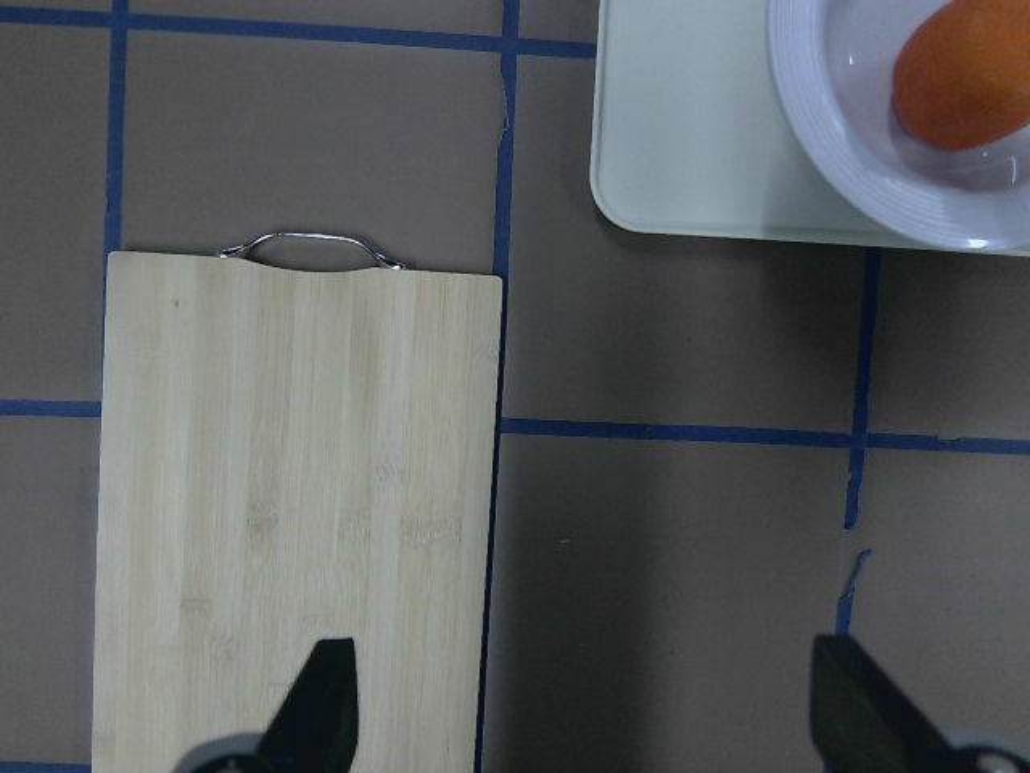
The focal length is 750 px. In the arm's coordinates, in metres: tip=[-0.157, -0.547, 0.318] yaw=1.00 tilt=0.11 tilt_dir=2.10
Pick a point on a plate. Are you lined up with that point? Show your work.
Plate: pixel (982, 208)
Going straight down, the gripper lands at: (518, 471)
Offset right in the image ≈ 0.237 m
Offset up in the image ≈ 0.143 m
Image right, in the arm's axes = (cos(yaw), sin(yaw)) = (cos(1.00), sin(1.00)) = (0.540, 0.841)
Image up, in the arm's axes = (-sin(yaw), cos(yaw)) = (-0.841, 0.540)
Move = offset right · image right + offset up · image up = 0.237 · (0.540, 0.841) + 0.143 · (-0.841, 0.540) = (0.008, 0.277) m
Target = tip + move = (-0.157, -0.547) + (0.008, 0.277) = (-0.149, -0.270) m
Length of the move = √(0.008² + 0.277²) = 0.277 m
Lined up (within 0.02 m)? 0.277 ≥ 0.02, so no
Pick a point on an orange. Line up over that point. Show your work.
Orange: pixel (963, 65)
Going straight down, the gripper lands at: (518, 471)
Offset right in the image ≈ 0.225 m
Offset up in the image ≈ 0.214 m
Image right, in the arm's axes = (cos(yaw), sin(yaw)) = (cos(1.00), sin(1.00)) = (0.540, 0.841)
Image up, in the arm's axes = (-sin(yaw), cos(yaw)) = (-0.841, 0.540)
Move = offset right · image right + offset up · image up = 0.225 · (0.540, 0.841) + 0.214 · (-0.841, 0.540) = (-0.058, 0.305) m
Target = tip + move = (-0.157, -0.547) + (-0.058, 0.305) = (-0.215, -0.242) m
Length of the move = √((-0.058)² + 0.305²) = 0.310 m
Already lined up (within 0.02 m)? 0.310 ≥ 0.02, so no
